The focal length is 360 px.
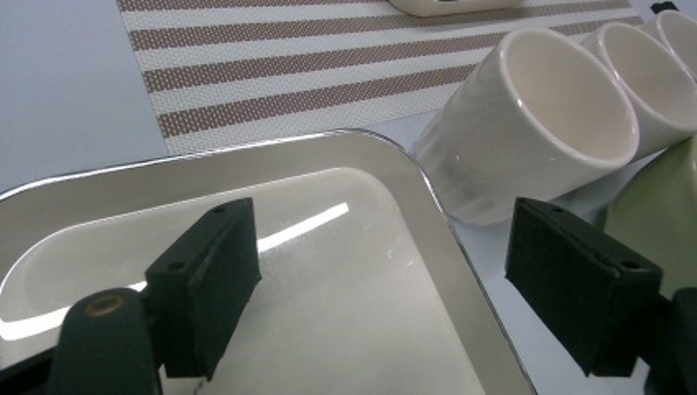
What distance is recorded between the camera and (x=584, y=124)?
15.0cm

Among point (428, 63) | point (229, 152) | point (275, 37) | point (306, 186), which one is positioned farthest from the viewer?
point (428, 63)

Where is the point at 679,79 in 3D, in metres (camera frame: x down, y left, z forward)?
(-0.057, -0.161, 0.173)

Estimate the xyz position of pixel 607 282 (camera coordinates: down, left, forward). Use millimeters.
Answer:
(15, -47, 64)

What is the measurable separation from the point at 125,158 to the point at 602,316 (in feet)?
0.500

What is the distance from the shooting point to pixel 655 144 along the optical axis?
0.156 meters

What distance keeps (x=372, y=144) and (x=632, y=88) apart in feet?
0.490

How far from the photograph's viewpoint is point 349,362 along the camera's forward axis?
0.129m

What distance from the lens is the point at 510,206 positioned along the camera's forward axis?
0.150m

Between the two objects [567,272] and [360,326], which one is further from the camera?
[360,326]

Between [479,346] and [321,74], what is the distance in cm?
14.4

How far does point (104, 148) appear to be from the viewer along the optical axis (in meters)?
0.132

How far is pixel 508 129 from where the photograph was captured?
0.123 meters

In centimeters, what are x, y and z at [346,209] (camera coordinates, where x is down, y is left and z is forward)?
(0.5, 0.1, 15.2)

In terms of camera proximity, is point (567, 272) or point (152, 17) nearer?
point (567, 272)

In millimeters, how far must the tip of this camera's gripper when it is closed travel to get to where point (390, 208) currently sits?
45

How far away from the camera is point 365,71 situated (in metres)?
0.195

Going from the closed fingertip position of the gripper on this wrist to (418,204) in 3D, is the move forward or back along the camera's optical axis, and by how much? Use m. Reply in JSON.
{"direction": "forward", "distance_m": 0.036}

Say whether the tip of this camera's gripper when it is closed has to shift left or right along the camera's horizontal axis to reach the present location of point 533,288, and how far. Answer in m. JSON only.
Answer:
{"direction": "right", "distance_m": 0.036}

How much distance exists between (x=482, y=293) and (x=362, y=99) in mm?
110

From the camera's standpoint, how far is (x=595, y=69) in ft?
0.472

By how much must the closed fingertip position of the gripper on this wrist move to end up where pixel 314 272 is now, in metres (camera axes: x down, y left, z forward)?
(0.021, 0.023, 0.025)

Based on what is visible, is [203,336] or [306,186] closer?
[203,336]

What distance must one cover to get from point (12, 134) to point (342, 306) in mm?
132

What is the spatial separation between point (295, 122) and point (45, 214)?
0.097 m

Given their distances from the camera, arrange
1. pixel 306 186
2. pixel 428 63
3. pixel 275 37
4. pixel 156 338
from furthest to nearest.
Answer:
pixel 428 63, pixel 275 37, pixel 306 186, pixel 156 338

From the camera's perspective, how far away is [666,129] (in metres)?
0.148
